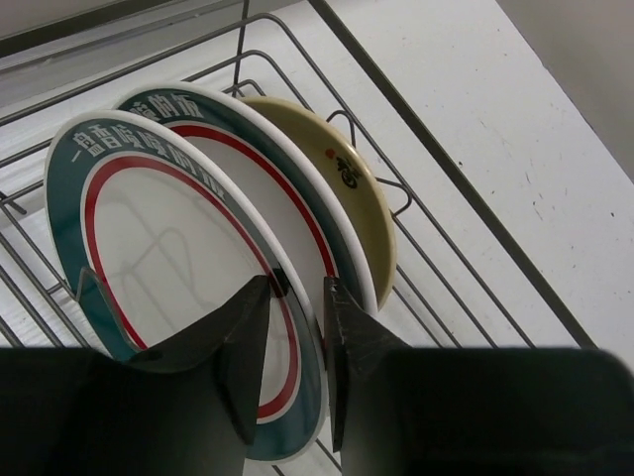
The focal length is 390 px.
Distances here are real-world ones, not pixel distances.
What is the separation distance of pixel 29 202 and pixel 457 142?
0.391 meters

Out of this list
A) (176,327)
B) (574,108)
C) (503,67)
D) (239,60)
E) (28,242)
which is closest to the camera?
(176,327)

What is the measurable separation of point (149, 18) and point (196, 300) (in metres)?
0.268

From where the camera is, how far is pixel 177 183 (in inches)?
6.18

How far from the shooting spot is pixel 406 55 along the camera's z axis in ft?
1.398

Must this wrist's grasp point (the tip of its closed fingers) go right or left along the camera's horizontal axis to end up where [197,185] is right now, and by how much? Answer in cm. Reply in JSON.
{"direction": "left", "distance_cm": 3.7}

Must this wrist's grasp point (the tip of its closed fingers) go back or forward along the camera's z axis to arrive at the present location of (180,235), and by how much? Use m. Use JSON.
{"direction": "forward", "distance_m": 0.025}

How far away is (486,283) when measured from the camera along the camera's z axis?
37.9cm

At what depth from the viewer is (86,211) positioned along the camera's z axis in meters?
0.197

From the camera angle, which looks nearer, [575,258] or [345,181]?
[345,181]

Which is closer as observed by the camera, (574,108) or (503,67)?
(503,67)

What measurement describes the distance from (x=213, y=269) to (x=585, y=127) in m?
0.560

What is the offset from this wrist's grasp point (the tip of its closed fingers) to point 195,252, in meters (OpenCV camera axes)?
(-0.046, -0.012, 0.025)

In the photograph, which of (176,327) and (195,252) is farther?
(176,327)

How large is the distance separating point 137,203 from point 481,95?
0.422 meters

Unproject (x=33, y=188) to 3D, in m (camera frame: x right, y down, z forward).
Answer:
(-0.186, -0.036, 0.259)

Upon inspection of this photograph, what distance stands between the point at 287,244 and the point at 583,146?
519mm

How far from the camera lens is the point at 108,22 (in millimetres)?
307

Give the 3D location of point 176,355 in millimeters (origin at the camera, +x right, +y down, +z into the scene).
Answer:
(-25, 21, 73)

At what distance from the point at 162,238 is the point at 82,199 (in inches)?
1.96

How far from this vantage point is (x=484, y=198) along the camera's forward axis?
40.9 cm

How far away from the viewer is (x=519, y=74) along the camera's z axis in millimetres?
492

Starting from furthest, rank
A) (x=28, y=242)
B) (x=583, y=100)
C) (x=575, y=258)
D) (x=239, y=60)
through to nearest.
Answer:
(x=583, y=100), (x=575, y=258), (x=239, y=60), (x=28, y=242)

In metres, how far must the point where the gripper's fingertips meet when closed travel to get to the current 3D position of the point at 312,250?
0.015

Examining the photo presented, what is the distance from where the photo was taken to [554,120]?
492 mm

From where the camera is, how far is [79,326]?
9.84 inches

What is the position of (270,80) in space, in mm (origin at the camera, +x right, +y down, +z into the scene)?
(-35, -147, 354)
